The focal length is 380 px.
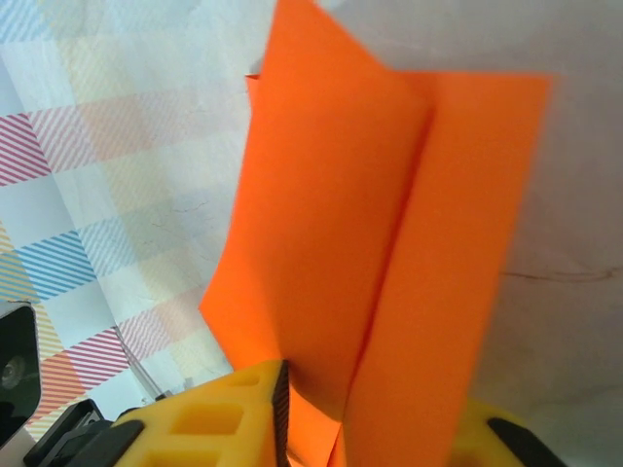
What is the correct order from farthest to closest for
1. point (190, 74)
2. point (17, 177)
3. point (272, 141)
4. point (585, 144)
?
point (17, 177) > point (190, 74) > point (272, 141) > point (585, 144)

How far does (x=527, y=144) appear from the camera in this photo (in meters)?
0.048

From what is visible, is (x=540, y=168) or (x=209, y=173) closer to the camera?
(x=540, y=168)

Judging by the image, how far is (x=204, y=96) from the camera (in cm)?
12.3

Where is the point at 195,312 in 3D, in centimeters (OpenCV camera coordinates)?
(-6.6, 4.6, 22.5)

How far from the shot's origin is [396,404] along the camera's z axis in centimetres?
6.9

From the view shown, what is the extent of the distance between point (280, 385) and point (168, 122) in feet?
0.383

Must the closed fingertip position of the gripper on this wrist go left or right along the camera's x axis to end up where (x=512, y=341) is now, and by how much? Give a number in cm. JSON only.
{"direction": "right", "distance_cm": 3.7}

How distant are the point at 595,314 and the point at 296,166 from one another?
5.3cm

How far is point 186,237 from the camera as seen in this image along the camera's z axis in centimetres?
18.6

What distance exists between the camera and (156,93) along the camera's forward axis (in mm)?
151

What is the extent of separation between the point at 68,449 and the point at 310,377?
12.0 centimetres

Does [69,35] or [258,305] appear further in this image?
[69,35]

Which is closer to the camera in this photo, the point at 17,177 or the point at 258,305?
the point at 258,305

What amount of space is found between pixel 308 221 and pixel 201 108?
7.6cm

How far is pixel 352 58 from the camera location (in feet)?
0.209

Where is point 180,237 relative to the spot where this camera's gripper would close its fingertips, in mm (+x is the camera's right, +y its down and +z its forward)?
(-66, -34, 101)

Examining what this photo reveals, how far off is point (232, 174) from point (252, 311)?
0.053 m

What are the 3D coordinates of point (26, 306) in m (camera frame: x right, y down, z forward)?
(-0.097, 0.025, 0.130)

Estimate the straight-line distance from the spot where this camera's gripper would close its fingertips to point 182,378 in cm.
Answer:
27.7

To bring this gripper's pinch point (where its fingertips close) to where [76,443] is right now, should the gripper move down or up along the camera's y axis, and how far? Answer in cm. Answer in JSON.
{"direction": "down", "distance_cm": 4.6}

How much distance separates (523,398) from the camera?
0.073m

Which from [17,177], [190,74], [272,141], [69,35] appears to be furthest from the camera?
[17,177]

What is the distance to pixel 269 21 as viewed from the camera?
0.087 m

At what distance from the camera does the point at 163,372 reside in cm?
40.3

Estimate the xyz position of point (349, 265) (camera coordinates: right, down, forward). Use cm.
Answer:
(0.8, 0.5, 6.8)
